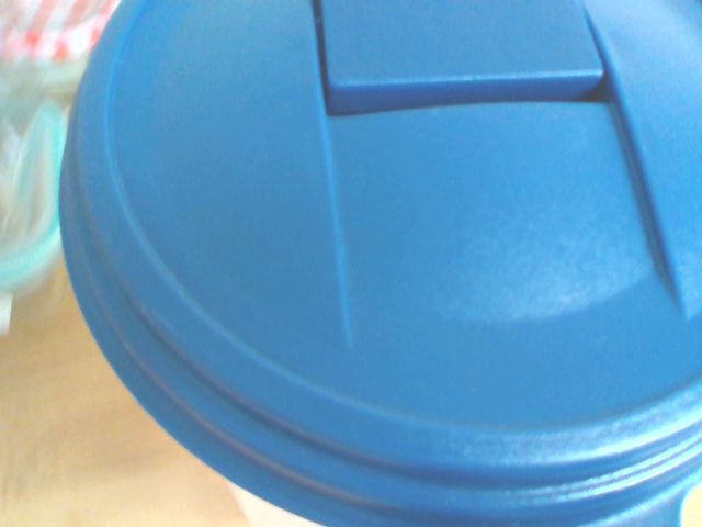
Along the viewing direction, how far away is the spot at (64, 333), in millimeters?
roughly 387 mm
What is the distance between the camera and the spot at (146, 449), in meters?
roughly 0.354 m
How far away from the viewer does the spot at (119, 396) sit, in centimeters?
roughly 36.8 cm
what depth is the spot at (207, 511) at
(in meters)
roughly 0.338 m
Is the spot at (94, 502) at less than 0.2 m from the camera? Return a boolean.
false
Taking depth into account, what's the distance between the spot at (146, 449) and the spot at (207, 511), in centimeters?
roughly 4.7 cm
